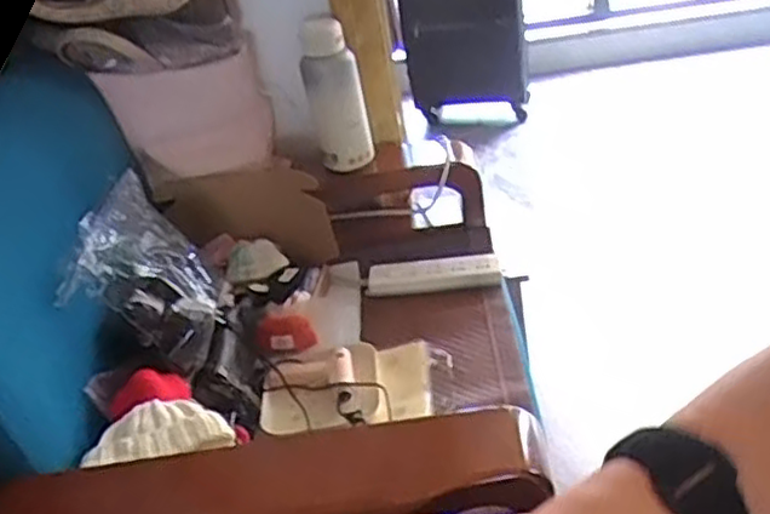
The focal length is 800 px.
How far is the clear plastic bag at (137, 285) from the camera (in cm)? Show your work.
Opposite edges: (78, 226), (217, 303)
True span: about 20.9 cm
Span in the image = sqrt((217 - 78)^2 + (303 - 226)^2) = 159 px
Depth = focal length * true span / span in the image = 800 * 20.9 / 159 = 105.2 cm
